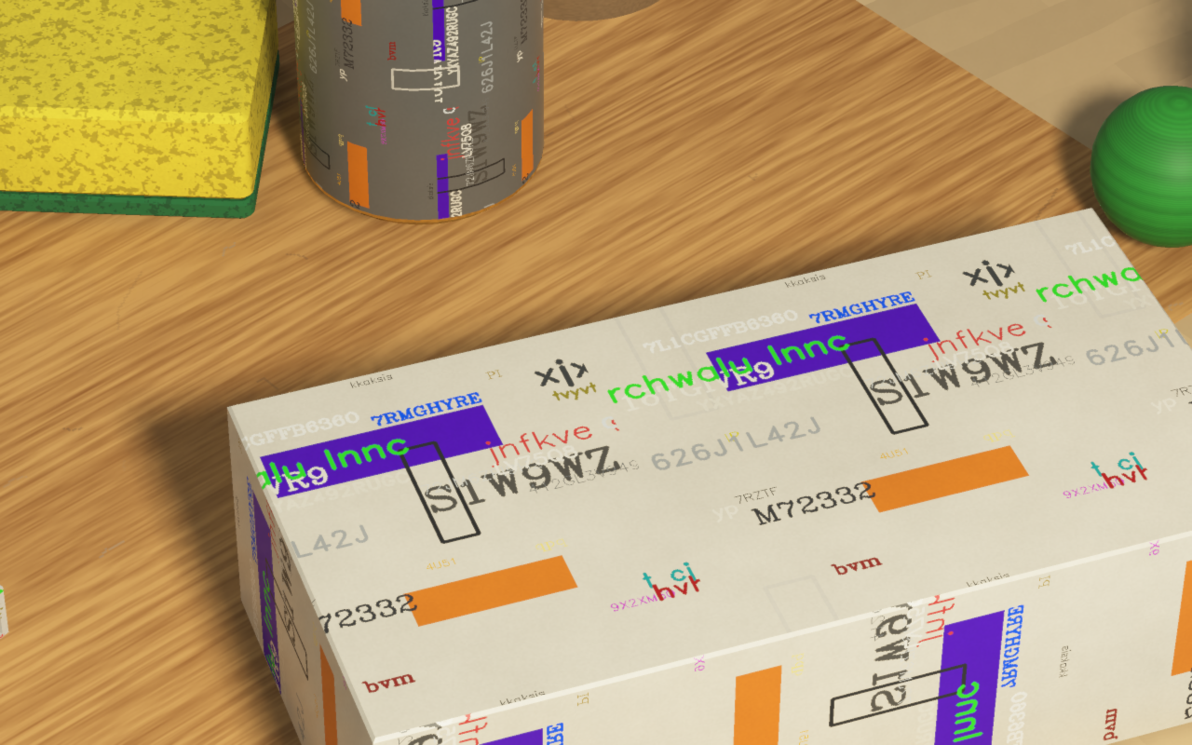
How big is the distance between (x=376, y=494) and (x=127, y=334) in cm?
16.1

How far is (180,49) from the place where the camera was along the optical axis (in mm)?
1109

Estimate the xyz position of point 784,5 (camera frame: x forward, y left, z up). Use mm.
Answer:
(1184, -54, 105)

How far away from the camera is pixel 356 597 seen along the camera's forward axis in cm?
91.1

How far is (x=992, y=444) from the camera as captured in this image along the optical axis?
0.950 metres

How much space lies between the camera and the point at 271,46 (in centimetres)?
113.8

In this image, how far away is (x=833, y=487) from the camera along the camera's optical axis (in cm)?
93.9

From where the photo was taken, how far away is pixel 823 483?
36.99 inches

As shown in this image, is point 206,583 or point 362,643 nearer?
point 362,643

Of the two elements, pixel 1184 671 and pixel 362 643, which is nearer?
pixel 362 643

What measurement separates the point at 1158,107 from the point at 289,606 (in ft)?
0.936

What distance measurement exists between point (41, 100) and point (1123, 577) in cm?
33.2

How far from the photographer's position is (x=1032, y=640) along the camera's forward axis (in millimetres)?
933

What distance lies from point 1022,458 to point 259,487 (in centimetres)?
17.4

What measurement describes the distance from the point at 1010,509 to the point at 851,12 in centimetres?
28.2

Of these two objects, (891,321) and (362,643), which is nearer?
(362,643)

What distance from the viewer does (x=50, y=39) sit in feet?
3.649

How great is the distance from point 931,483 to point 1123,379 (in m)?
0.059

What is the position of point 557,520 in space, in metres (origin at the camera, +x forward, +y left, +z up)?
(0.930, 0.009, -0.033)

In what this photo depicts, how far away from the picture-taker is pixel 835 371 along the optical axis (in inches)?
38.13

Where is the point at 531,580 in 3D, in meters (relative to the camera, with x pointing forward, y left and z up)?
(0.916, 0.014, -0.046)
